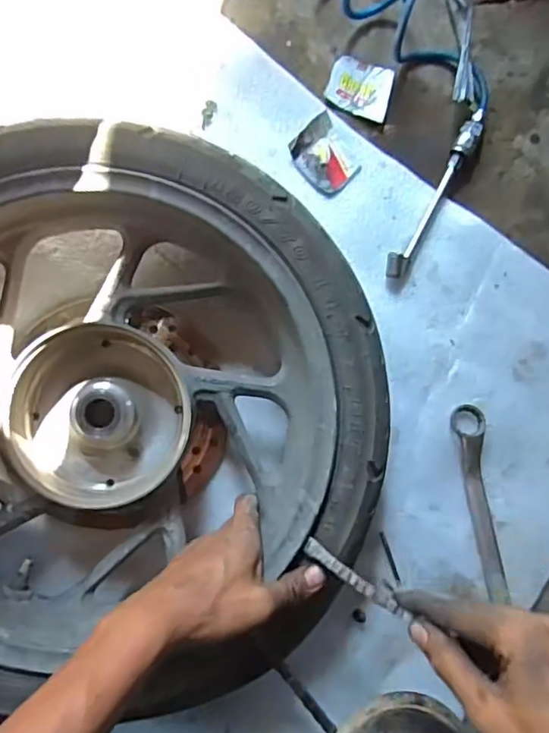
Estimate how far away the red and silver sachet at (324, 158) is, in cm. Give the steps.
Opposite edges: (304, 127), (341, 190)
Actual size ≈ 7.4 cm
Apparent size = sqrt((341 - 304)^2 + (190 - 127)^2) = 73 px
Focal length ≈ 580 px
Depth = focal length * actual size / apparent size = 580 * 7.4 / 73 = 58.8 cm
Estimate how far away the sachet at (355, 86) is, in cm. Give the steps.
Opposite edges: (328, 79), (390, 98)
Actual size ≈ 6.6 cm
Apparent size = sqrt((390 - 328)^2 + (98 - 79)^2) = 65 px
Depth = focal length * actual size / apparent size = 580 * 6.6 / 65 = 58.9 cm
